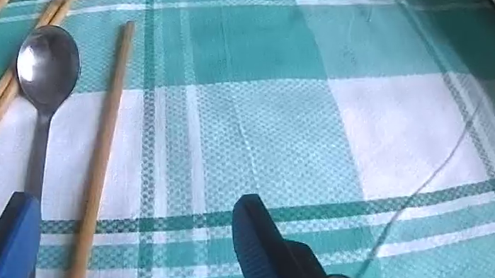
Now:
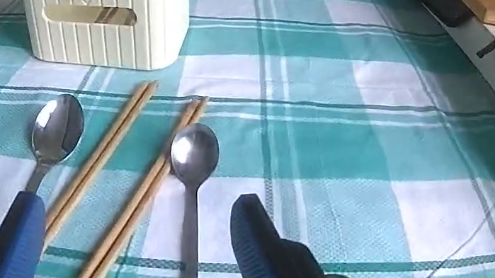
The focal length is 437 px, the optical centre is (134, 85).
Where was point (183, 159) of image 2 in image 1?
[29, 74]
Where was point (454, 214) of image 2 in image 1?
[423, 123]
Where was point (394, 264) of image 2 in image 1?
[337, 205]
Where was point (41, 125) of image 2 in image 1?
out of view
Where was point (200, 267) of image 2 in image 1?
[47, 226]
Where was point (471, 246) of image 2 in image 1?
[450, 171]
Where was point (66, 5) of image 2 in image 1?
out of view
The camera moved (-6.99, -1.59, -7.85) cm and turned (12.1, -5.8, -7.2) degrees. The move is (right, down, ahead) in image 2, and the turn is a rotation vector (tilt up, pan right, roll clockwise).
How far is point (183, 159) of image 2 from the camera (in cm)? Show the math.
In image 1: (29, 74)
Lens distortion: small
With the camera's turn undone = (29, 74) rotated by (-12.1, 5.8, 7.2) degrees = (70, 156)
Shift in x = 70 - 183 = -113 px
Pixels from centre = 70 - 134 = -64 px
Depth = (focal length * move right - pixels from centre * move ahead) / shift = (437 * (-6.99) - (-64) * (-7.85)) / (-113) = (-3054.63 - 502.4) / (-113) = -3557.03 / (-113) = 31.5 cm
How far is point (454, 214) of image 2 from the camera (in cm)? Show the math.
In image 1: (423, 123)
Lens distortion: too large to triangulate
Depth ≈ 24.6 cm
